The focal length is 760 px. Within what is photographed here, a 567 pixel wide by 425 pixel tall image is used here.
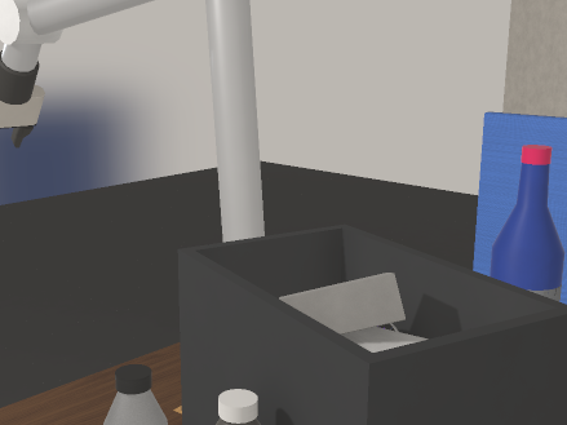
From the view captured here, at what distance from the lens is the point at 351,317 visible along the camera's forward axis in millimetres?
660

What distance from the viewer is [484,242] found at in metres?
2.654

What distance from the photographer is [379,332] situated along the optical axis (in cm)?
69.2

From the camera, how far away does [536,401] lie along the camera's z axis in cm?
59.0

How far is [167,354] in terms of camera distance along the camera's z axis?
102.7 cm

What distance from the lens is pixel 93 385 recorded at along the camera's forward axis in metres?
0.932

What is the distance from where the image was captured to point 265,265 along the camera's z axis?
2.573 ft

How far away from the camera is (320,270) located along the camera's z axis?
32.42 inches
